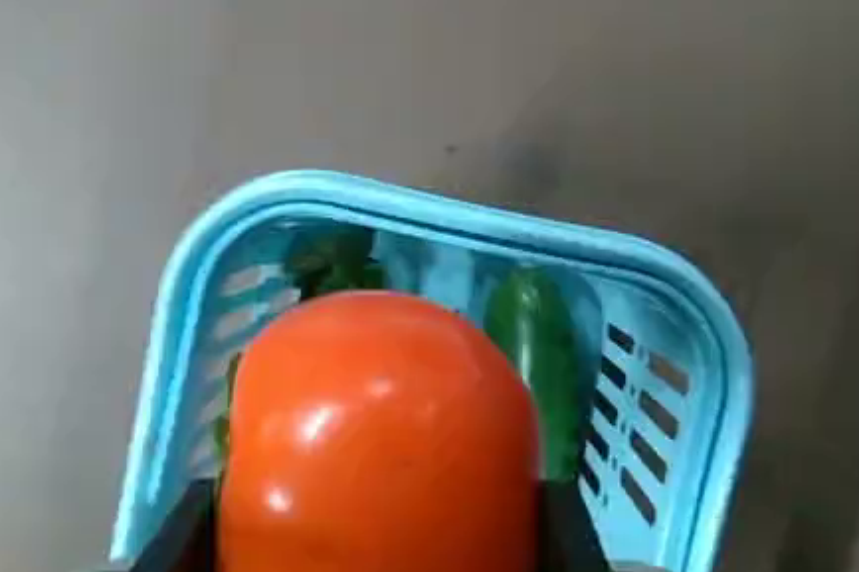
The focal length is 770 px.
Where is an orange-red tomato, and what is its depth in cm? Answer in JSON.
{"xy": [377, 521], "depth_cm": 12.0}
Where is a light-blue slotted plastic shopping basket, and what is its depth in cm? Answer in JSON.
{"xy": [671, 402], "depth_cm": 28.6}
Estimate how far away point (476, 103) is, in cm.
39.2
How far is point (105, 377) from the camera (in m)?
0.410
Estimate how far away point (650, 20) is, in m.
0.386
